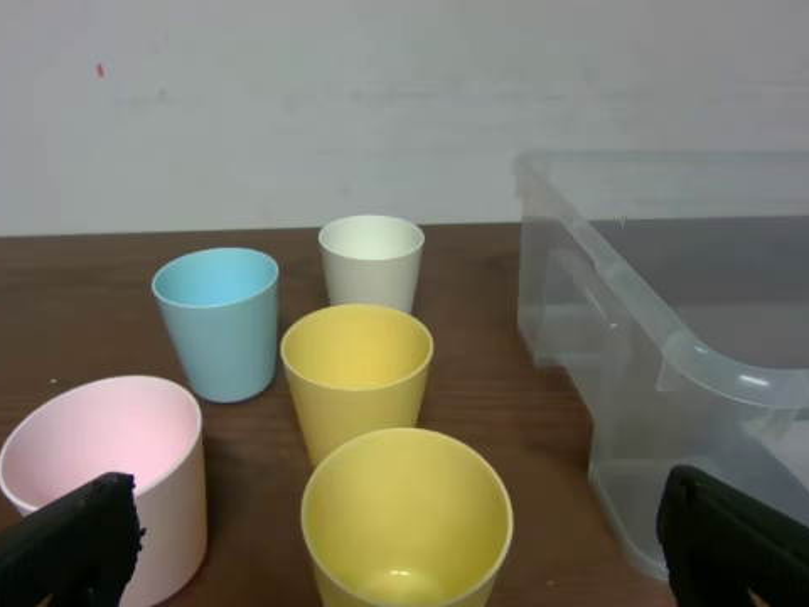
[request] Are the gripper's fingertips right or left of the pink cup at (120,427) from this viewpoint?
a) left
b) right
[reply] b) right
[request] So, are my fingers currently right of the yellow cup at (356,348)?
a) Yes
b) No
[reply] a) Yes
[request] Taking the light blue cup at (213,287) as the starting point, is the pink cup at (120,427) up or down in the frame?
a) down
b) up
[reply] a) down
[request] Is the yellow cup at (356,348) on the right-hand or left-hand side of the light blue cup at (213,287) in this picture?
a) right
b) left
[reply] a) right
